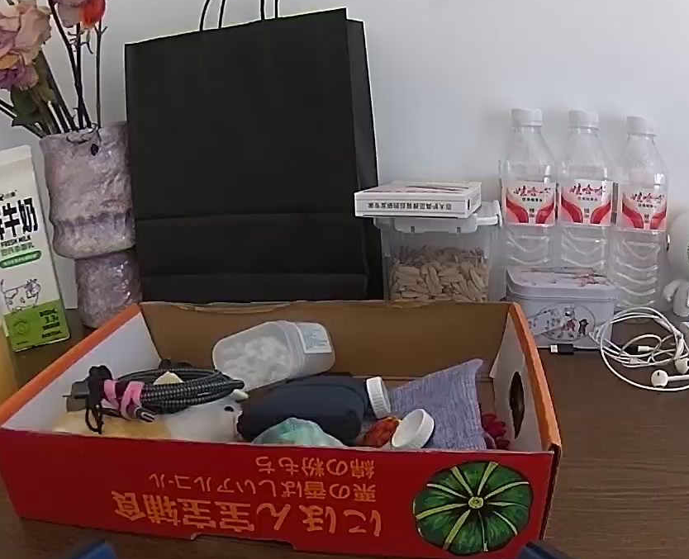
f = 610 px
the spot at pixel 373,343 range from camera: 51.1 cm
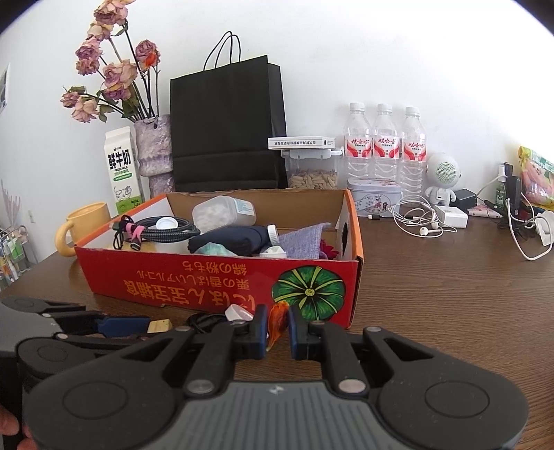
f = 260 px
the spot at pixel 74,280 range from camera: 31.5 cm
